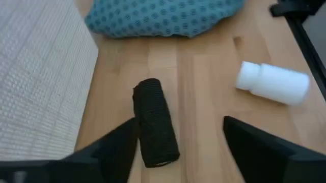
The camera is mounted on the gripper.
Prompt: Across, is the white bottle at [272, 80] bigger than 2 centimetres?
Response: yep

